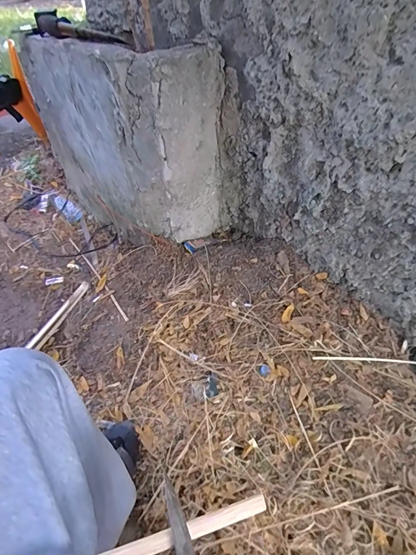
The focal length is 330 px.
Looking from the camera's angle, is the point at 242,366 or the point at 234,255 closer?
the point at 242,366

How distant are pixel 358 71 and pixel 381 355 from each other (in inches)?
25.46

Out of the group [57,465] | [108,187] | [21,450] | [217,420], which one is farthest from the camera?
[108,187]

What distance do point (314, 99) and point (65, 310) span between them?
0.878 meters

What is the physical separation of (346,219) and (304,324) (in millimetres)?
290

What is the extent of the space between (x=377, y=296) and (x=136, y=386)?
26.29 inches

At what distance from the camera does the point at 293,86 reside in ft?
2.432

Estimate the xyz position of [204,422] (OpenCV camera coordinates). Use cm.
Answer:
(-0.8, 33.4, 77.5)

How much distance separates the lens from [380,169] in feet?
2.375

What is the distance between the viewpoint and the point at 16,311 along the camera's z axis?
105.2cm

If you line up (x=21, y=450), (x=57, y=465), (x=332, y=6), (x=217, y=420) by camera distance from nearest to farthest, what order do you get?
(x=21, y=450), (x=57, y=465), (x=332, y=6), (x=217, y=420)

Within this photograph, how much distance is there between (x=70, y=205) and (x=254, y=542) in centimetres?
123.3

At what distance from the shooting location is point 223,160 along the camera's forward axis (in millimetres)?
1012

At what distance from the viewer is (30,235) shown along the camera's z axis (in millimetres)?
1271

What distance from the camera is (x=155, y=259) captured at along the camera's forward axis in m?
1.063

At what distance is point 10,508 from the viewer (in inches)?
13.51

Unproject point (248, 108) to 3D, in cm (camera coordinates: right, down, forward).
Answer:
(10.5, -43.7, 85.6)

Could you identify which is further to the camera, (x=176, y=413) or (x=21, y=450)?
(x=176, y=413)

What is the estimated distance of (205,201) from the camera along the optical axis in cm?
106.0

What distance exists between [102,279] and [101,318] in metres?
0.144

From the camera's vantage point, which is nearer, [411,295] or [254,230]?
[411,295]

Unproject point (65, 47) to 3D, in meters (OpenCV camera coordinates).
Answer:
(-0.368, -0.595, 0.848)

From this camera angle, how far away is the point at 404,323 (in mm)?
872
